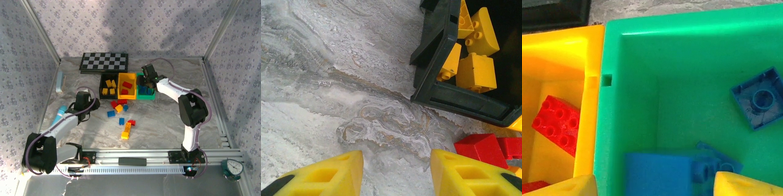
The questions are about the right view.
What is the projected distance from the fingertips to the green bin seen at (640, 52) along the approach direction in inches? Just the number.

3

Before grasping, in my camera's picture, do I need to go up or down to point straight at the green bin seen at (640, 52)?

up

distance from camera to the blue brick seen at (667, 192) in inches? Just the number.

4

